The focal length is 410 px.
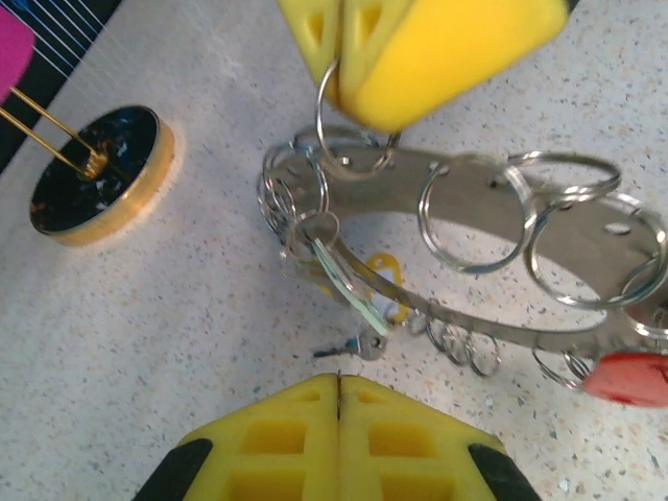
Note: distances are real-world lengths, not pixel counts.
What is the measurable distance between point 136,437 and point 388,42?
10.79 inches

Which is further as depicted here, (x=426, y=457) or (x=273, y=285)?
(x=273, y=285)

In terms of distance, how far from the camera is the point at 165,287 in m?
0.30

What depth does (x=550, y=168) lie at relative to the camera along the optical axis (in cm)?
23.4

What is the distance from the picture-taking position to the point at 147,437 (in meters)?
0.25

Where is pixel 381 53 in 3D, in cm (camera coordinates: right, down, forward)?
(0.7, -3.1, 6.4)

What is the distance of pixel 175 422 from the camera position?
0.808 feet

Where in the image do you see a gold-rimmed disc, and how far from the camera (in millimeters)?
[93, 177], 374 millimeters

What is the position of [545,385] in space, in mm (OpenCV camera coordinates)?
(97, 62, 185)

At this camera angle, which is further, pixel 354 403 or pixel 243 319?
pixel 243 319

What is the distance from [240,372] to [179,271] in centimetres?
10.2

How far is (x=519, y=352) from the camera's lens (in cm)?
19.5

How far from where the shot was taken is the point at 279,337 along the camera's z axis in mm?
248

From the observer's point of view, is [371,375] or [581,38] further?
[581,38]

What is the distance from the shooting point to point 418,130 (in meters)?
0.28

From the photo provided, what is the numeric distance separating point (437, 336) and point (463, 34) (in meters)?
0.17

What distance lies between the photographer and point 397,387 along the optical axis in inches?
8.22

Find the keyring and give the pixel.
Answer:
(406, 179)

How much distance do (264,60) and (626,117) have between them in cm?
31.2

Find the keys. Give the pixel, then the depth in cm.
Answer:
(362,344), 22.6 cm
